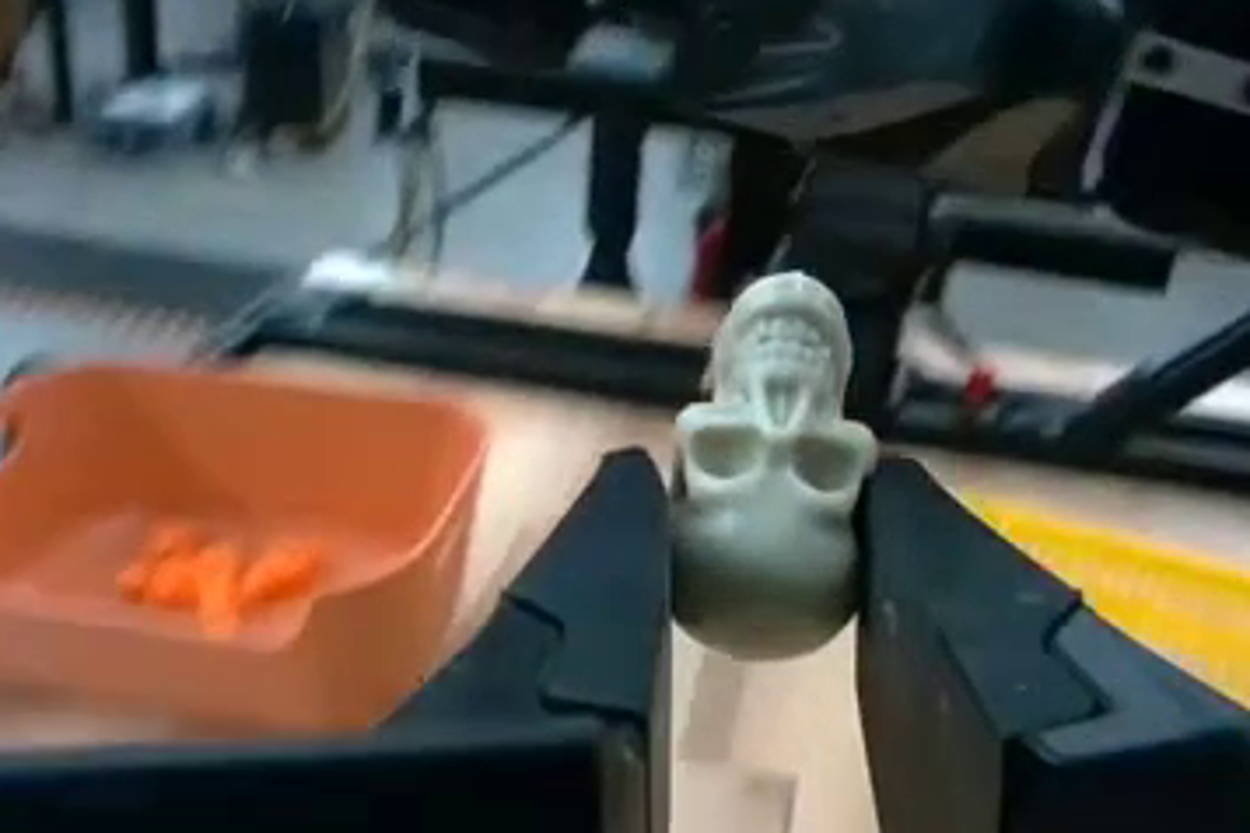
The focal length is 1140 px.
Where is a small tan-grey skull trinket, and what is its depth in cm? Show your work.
Pixel: (772, 477)
Edges: (678, 460), (871, 470)
Span in the image = sqrt((871 - 678)^2 + (470 - 460)^2) = 193 px
Actual span ≈ 1.7 cm
Distance = focal length * actual span / span in the image = 1140 * 1.7 / 193 = 10.0 cm
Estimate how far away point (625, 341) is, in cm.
73.1
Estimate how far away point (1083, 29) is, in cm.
13.6
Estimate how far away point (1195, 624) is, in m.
0.457
